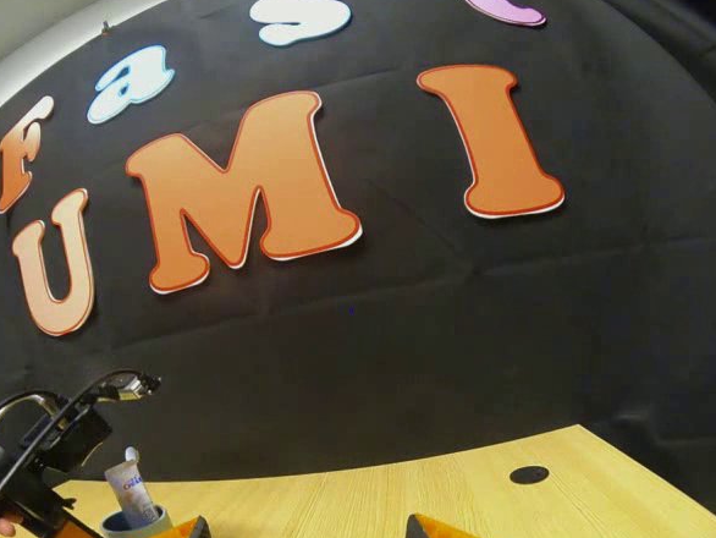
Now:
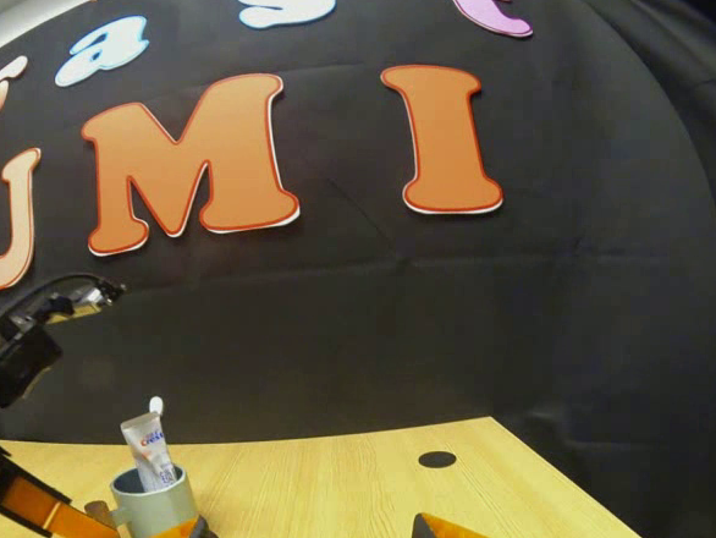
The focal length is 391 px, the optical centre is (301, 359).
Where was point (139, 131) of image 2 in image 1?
[185, 162]
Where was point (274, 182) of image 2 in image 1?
[331, 202]
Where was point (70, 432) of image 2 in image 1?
[146, 470]
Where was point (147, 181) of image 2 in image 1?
[201, 213]
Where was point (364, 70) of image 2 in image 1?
[399, 76]
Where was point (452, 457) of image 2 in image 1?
[545, 471]
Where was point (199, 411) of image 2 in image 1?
[279, 444]
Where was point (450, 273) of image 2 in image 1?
[526, 279]
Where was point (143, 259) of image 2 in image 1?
[208, 294]
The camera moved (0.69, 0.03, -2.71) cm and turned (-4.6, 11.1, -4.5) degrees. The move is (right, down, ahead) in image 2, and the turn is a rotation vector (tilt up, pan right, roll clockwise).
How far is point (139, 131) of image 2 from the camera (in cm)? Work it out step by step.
Same point in image 1: (185, 162)
Lens distortion: too large to triangulate
Depth ≈ 50.6 cm
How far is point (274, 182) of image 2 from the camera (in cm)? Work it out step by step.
Same point in image 1: (331, 202)
Lens distortion: too large to triangulate
Depth ≈ 51.7 cm
